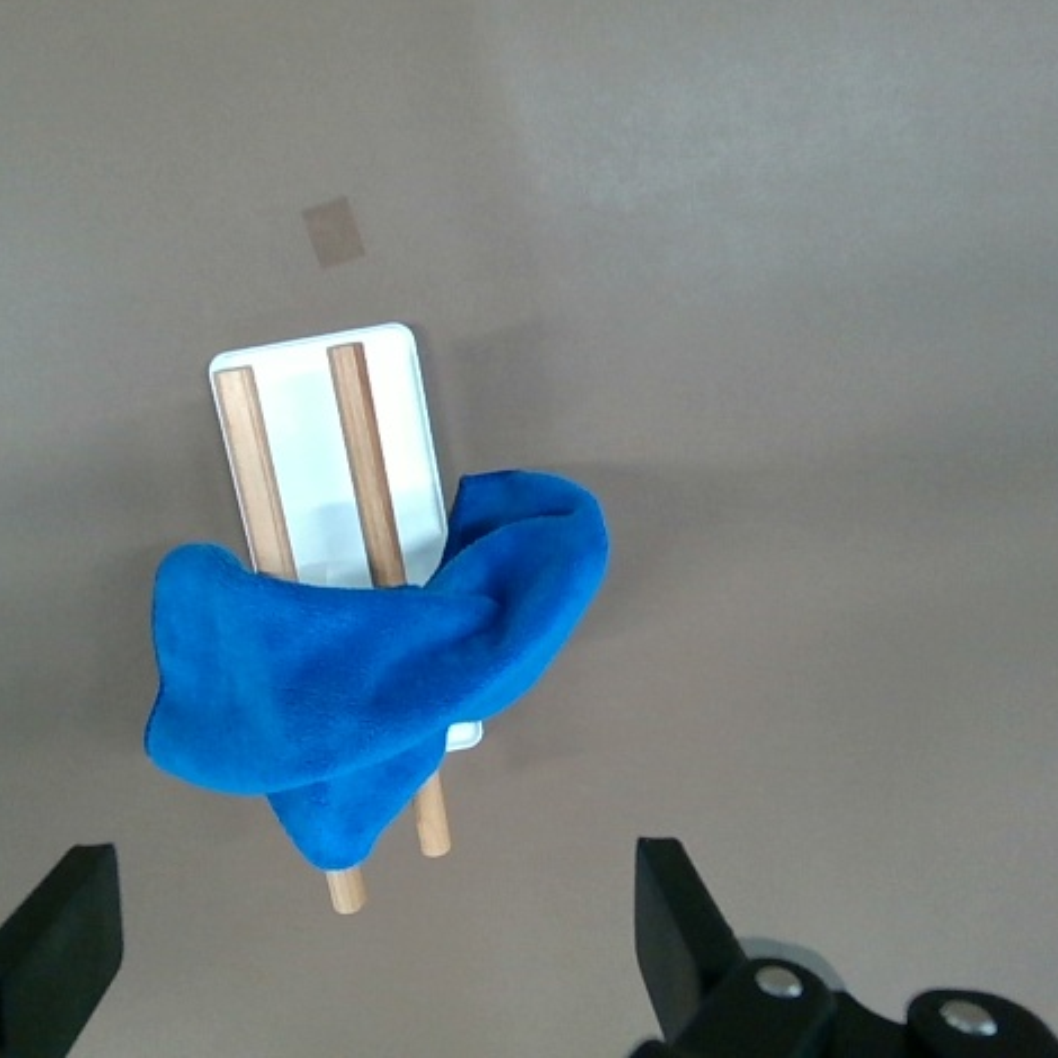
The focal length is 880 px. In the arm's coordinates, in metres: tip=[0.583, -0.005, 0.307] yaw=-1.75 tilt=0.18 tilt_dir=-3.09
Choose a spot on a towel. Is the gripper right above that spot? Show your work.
Towel: pixel (307, 696)
Spot straight below the gripper: (390, 546)
Offset right in the image ~ -0.033 m
Offset up in the image ~ -0.044 m
Image right, in the arm's axes = (cos(yaw), sin(yaw)) = (cos(-1.75), sin(-1.75)) = (-0.178, -0.984)
Image up, in the arm's axes = (-sin(yaw), cos(yaw)) = (0.984, -0.178)
Move = offset right * image right + offset up * image up = -0.033 * (-0.178, -0.984) + (-0.044) * (0.984, -0.178) = (-0.037, 0.040) m
Target = tip + move = (0.583, -0.005) + (-0.037, 0.040) = (0.546, 0.035) m
Distance to move = sqrt((-0.037)**2 + 0.040**2) = 0.054 m
Lined up (within 0.02 m)? 0.054 >= 0.02, so no
